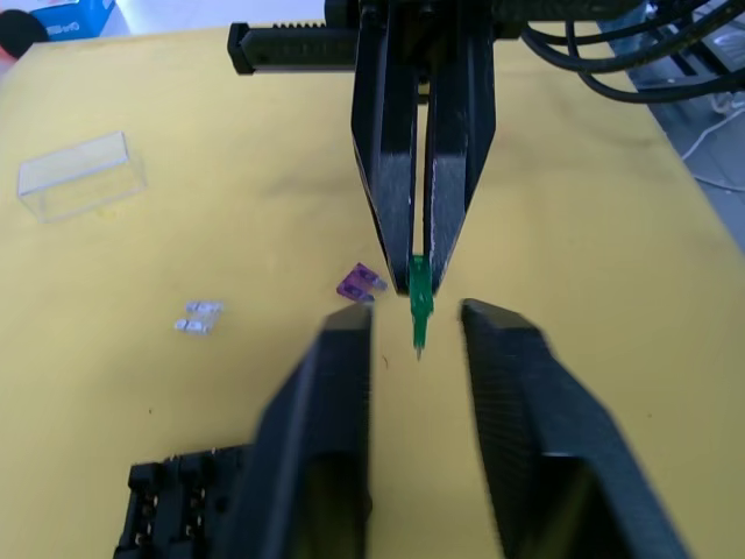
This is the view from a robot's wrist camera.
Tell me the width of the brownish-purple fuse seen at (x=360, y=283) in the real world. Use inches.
0.7 in.
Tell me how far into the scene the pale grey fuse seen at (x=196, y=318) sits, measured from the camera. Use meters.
0.218 m.
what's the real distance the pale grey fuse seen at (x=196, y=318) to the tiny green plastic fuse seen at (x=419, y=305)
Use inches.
5.9 in.
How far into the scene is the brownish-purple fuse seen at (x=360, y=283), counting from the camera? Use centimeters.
22.1 cm.
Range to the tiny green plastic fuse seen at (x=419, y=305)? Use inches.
4.0 in.
